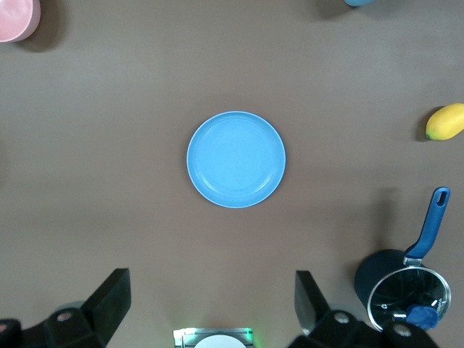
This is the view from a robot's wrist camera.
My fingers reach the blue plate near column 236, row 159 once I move 21 millimetres right, 42 millimetres up and 427 millimetres forward.
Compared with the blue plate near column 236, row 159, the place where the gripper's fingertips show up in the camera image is lower.
